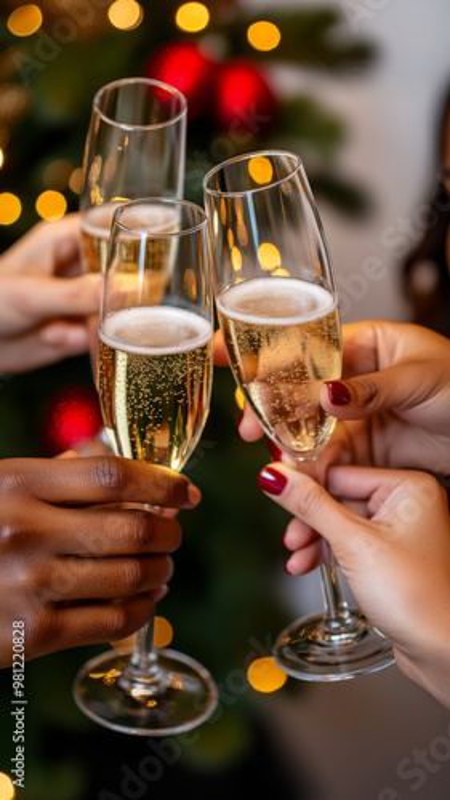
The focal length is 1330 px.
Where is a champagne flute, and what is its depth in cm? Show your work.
Position in the image: (152, 434)
Opposite edges: (143, 732), (162, 199)
Apparent size = √((162 − 143)² + (732 − 199)²) = 533 px
Actual size ≈ 21.7 cm
Depth = focal length × actual size ÷ apparent size = 1330 × 21.7 ÷ 533 = 54.1 cm
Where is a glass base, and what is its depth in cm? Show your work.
Position in the image: (144, 695)
Opposite edges: (74, 690), (216, 698)
Apparent size = √((216 − 74)² + (698 − 690)²) = 142 px
Actual size ≈ 6.3 cm
Depth = focal length × actual size ÷ apparent size = 1330 × 6.3 ÷ 142 = 59.0 cm
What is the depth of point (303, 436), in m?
0.56
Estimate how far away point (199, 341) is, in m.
0.54
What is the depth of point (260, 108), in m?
0.67
